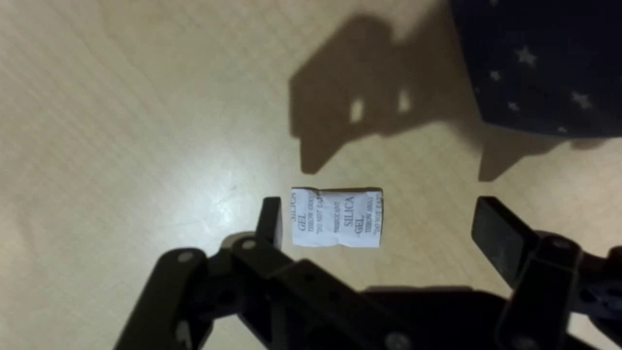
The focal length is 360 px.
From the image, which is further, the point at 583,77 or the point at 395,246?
the point at 395,246

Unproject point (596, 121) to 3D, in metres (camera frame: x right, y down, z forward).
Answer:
(0.092, -0.018, 0.115)

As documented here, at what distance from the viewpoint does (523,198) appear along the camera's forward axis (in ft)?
0.617

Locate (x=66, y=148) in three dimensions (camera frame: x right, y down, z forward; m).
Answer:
(-0.132, -0.015, 0.191)

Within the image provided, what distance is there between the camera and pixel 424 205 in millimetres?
193

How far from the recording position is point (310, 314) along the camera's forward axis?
0.271 ft

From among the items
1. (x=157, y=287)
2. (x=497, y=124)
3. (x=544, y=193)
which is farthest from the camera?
(x=544, y=193)

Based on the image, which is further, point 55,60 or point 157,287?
point 55,60

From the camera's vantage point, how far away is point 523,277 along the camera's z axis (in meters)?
0.092

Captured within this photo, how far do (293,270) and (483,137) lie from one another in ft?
0.430

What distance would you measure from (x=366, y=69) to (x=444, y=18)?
0.040 meters

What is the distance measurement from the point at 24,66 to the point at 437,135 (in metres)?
0.209

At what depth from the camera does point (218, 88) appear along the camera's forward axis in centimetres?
17.7

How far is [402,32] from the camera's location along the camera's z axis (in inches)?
6.44

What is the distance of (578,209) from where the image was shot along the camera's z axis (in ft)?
0.619

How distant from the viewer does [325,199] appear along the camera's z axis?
19.2 cm

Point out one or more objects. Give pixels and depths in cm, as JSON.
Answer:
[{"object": "white paper packet", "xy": [336, 218], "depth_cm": 19.5}]
